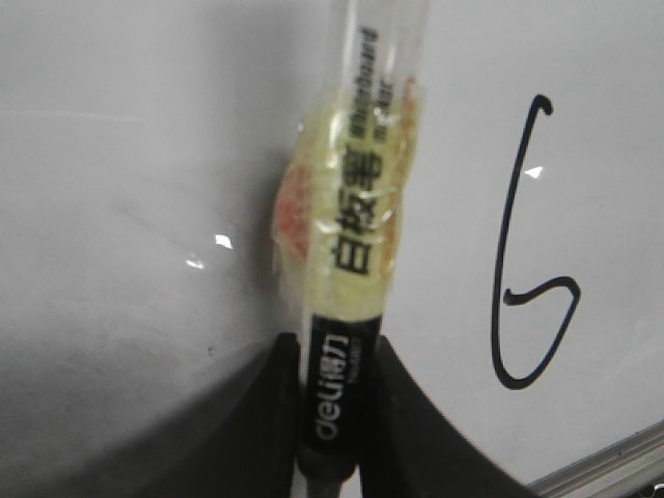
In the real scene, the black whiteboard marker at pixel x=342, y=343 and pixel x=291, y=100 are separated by 4.9 cm, point to point.
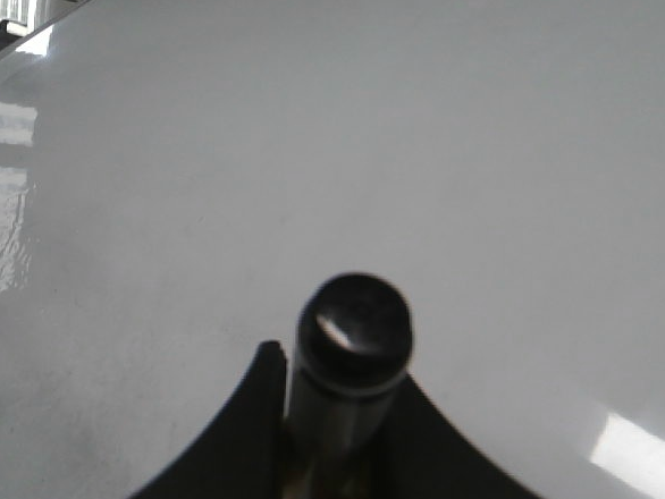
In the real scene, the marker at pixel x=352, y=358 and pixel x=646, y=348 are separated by 23.6 cm, point to point.
